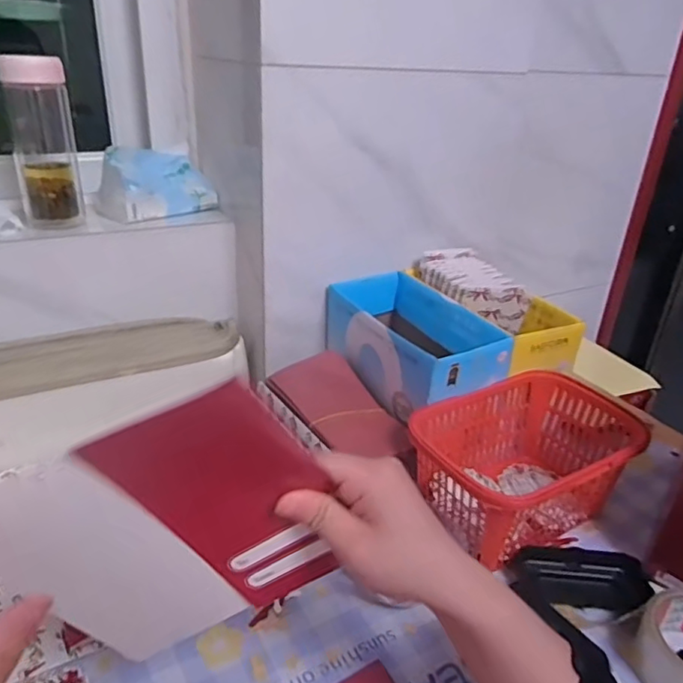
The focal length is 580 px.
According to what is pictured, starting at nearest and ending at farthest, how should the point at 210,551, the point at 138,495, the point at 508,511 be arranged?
1. the point at 138,495
2. the point at 210,551
3. the point at 508,511

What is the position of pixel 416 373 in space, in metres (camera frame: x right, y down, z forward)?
(0.077, 0.033, 0.604)

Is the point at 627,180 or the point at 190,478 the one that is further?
the point at 627,180

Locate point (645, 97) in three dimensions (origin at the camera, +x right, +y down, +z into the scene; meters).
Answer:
(0.547, -0.439, 1.047)

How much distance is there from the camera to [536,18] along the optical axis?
750mm

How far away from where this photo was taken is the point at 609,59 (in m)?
0.967

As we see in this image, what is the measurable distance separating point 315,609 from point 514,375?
325mm

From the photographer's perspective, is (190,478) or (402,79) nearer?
(190,478)

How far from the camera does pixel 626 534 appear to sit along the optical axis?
23.54 inches

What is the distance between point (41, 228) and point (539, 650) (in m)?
0.654

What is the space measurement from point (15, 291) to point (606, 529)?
69.5 centimetres

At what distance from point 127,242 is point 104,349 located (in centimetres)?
13.8

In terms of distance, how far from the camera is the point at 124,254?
0.715m

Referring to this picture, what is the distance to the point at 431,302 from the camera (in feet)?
2.403

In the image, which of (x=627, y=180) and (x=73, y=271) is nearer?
(x=73, y=271)

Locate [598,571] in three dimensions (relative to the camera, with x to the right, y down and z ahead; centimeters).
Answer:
(23.7, 21.2, 53.5)

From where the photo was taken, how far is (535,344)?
2.136 feet

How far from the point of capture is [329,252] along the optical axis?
726 millimetres

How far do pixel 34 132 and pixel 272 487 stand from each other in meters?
0.555

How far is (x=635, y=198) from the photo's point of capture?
1.144 meters

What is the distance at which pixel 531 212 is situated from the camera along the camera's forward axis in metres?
0.996

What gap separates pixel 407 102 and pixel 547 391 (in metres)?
0.378

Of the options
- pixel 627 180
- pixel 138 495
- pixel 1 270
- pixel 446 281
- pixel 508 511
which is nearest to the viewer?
pixel 138 495
